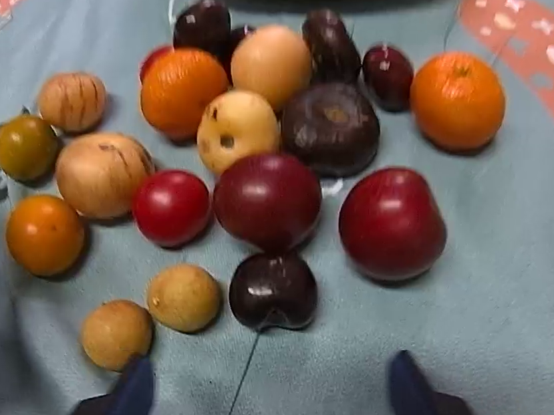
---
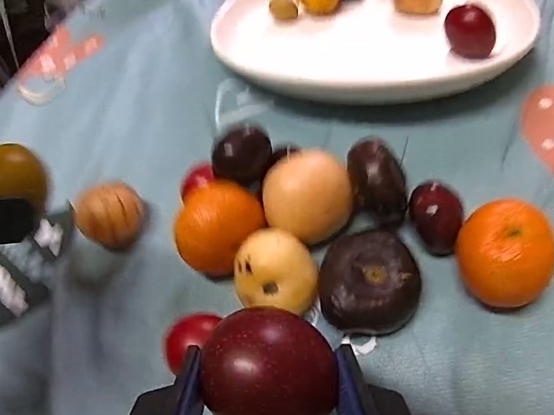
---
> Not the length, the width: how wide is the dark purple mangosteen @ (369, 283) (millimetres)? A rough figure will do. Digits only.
44
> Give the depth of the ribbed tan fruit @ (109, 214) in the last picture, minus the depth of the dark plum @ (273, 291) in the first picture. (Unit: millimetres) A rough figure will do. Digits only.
77
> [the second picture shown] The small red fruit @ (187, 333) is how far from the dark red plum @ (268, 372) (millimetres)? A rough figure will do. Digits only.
82
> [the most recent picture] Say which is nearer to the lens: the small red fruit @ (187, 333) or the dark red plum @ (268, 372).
dark red plum
